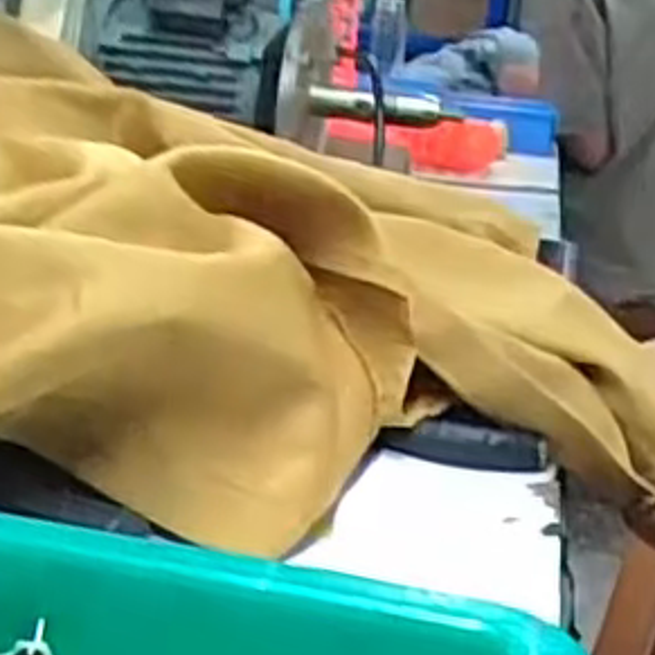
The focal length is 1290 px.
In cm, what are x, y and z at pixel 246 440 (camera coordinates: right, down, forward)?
(-2.8, 3.8, 44.0)

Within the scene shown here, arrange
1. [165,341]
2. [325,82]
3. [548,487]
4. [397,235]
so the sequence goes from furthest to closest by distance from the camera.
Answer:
[325,82], [397,235], [548,487], [165,341]

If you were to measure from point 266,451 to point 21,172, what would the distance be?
160 millimetres

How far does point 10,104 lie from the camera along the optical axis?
58.6 centimetres

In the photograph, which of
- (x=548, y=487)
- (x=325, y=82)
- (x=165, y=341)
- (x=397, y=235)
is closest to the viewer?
(x=165, y=341)

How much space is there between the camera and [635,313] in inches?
93.07

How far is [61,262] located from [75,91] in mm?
205

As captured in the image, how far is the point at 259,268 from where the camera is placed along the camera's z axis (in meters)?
0.445

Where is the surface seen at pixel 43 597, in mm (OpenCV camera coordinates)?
(-53, 50, 242)

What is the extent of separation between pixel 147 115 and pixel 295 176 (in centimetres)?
9.9

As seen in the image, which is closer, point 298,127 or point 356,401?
point 356,401

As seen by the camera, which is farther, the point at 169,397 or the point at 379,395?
the point at 379,395

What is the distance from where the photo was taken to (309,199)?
525mm

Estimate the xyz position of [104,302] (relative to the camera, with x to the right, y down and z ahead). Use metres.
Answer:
(-0.068, -0.008, 0.396)

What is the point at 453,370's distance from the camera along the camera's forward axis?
0.542m

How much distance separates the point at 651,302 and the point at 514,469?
6.422 feet

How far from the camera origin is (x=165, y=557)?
239 millimetres

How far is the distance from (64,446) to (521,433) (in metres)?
0.192

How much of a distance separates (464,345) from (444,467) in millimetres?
51

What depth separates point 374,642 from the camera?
230 mm

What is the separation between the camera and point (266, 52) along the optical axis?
750 mm

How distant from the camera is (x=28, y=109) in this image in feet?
1.919

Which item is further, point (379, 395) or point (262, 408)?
point (379, 395)
